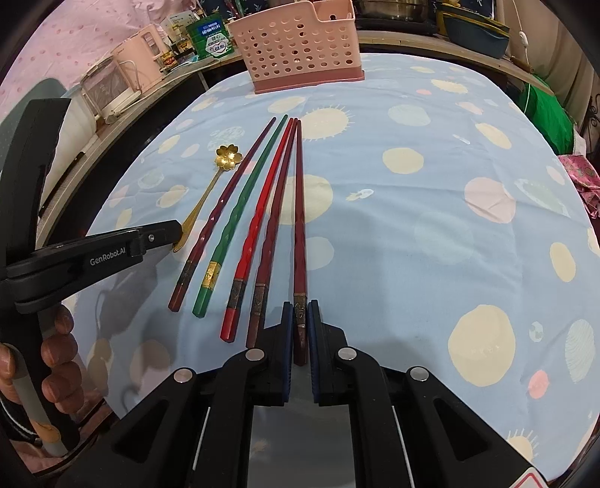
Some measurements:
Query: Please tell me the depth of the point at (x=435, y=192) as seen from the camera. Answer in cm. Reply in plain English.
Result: Around 15 centimetres.
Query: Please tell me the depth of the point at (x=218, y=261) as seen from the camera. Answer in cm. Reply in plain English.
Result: Around 16 centimetres.
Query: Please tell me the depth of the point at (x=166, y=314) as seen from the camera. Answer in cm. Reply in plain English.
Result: Around 15 centimetres.
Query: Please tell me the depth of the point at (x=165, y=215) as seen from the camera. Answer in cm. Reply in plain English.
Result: Around 21 centimetres.
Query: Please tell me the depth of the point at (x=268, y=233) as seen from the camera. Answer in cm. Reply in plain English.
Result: Around 16 centimetres.
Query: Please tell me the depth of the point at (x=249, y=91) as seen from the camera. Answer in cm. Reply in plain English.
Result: Around 35 centimetres.
